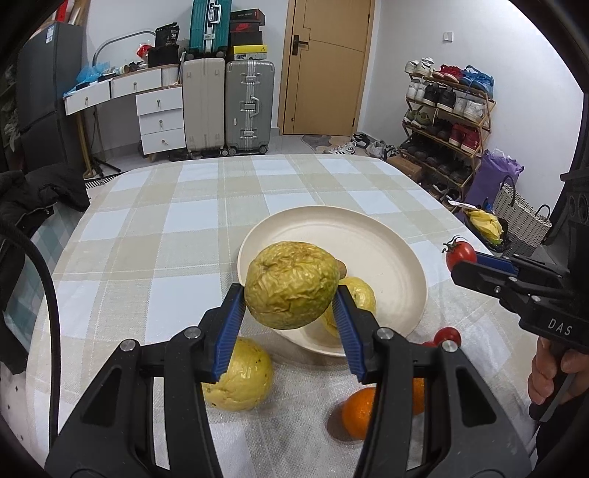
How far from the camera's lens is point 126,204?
14.35 inches

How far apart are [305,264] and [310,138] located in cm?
272.8

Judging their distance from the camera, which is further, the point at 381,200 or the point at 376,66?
the point at 376,66

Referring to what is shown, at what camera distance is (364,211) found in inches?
16.26

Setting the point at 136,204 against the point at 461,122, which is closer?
the point at 136,204

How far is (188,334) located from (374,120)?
10.092 feet

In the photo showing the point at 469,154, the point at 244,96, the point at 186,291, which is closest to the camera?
the point at 186,291

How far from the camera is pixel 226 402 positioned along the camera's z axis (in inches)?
4.66

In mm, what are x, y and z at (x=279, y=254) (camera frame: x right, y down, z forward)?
(-5, 13, 118)

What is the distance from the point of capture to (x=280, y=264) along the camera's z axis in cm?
11.2

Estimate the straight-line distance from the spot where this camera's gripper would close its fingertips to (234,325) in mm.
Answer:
44

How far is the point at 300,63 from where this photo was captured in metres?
2.067

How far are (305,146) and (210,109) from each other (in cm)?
104.9

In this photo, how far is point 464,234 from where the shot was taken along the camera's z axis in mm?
392

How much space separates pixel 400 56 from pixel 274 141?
1.856 meters

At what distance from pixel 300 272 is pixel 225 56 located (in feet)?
7.045

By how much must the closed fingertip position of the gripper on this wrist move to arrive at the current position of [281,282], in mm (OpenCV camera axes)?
(-4, -10, -24)

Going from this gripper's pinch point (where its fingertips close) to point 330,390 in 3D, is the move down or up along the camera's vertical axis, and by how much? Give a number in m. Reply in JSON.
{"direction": "down", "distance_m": 0.114}

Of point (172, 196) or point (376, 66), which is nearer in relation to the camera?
point (172, 196)

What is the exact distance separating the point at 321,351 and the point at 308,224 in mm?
207

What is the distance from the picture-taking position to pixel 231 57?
1.507 m

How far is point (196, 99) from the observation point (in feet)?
5.091

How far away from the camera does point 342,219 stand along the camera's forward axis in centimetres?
35.1

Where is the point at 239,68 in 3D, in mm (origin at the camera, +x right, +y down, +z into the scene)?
(-406, -1336, 1475)

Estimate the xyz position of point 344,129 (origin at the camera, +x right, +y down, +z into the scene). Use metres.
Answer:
(0.757, -1.378, 2.789)

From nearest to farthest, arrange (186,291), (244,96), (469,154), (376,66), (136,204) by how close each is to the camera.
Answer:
(186,291) → (136,204) → (469,154) → (244,96) → (376,66)

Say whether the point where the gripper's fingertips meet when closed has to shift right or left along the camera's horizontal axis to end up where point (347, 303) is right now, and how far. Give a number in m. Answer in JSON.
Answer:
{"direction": "right", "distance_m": 0.027}
